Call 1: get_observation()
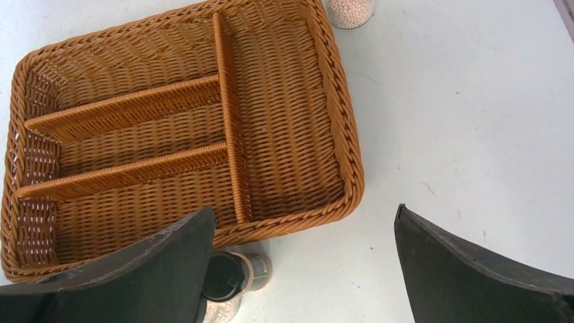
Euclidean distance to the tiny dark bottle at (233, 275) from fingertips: 5.6 inches
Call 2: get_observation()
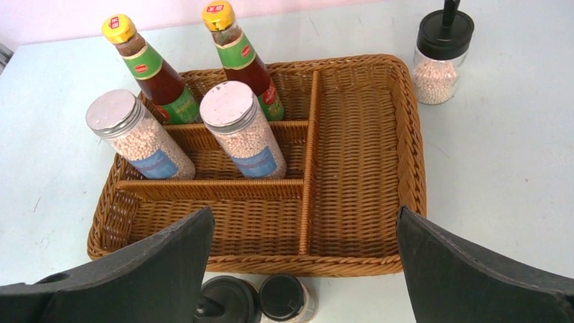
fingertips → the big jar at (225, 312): 6.9 inches
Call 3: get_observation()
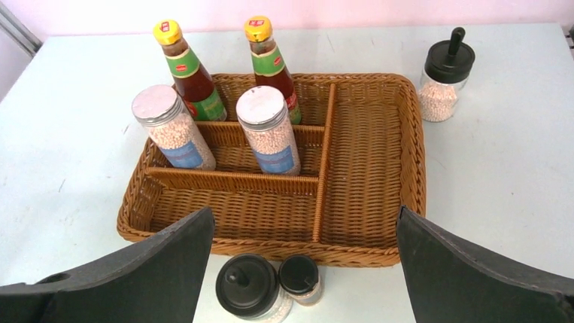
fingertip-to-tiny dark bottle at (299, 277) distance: 7.6 inches
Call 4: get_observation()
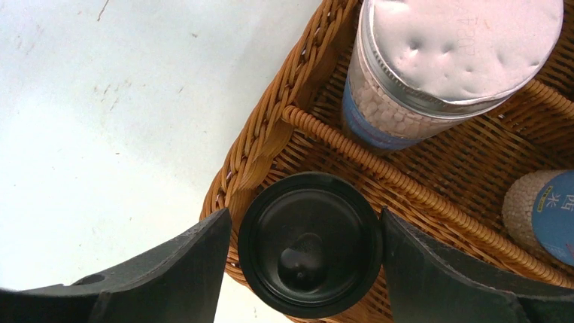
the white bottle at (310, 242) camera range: 5.2 inches
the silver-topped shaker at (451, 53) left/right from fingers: 1.7 inches right
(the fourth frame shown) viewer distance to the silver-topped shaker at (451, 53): 3.7 inches
